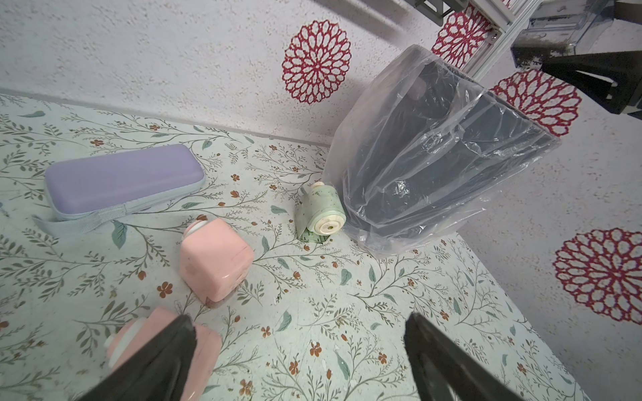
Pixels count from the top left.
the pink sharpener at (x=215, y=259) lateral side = Left
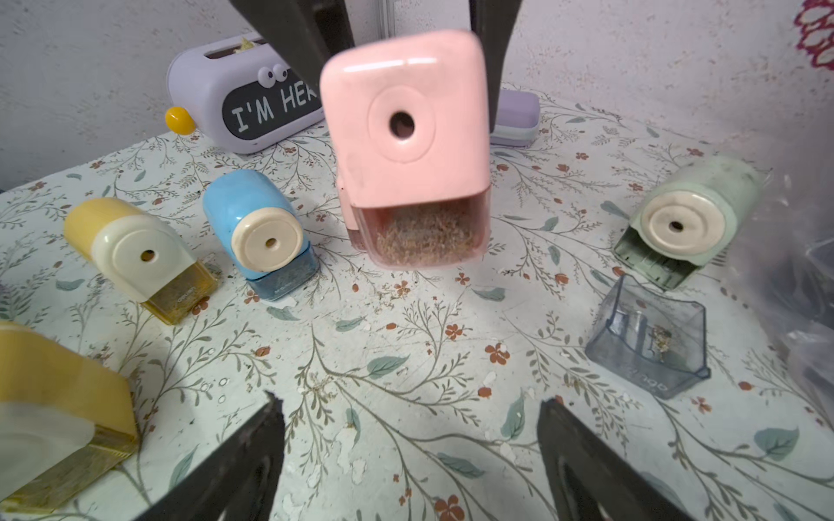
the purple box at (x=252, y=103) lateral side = Left
